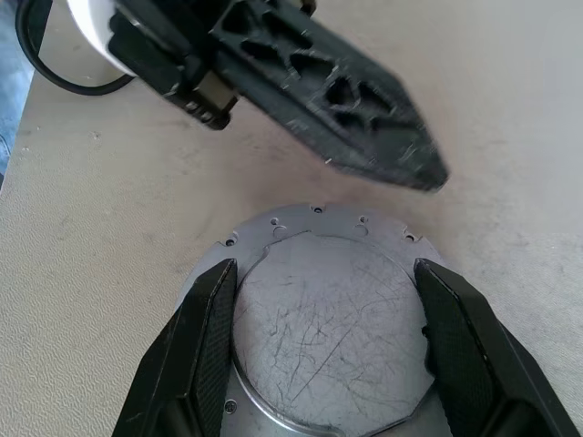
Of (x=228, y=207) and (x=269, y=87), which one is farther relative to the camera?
(x=228, y=207)

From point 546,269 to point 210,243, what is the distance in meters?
0.127

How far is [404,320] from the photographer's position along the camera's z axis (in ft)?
0.305

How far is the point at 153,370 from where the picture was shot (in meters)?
0.066

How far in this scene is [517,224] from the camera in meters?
0.143

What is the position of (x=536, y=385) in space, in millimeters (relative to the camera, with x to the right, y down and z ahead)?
(44, 30, 63)

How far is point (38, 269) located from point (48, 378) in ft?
0.141

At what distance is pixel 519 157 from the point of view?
0.546ft

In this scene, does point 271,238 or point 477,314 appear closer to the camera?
point 477,314

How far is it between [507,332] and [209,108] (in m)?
0.092

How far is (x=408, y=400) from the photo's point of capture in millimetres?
83

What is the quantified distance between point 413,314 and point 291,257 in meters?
0.037

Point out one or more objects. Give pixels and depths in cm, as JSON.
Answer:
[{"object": "lid", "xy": [332, 319], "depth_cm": 9.4}]

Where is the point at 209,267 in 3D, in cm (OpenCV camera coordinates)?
(-2.4, 1.5, 10.8)

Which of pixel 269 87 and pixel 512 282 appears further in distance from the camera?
pixel 512 282

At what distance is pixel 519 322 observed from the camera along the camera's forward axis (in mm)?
119

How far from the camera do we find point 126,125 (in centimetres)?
17.8

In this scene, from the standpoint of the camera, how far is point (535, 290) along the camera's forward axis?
126mm
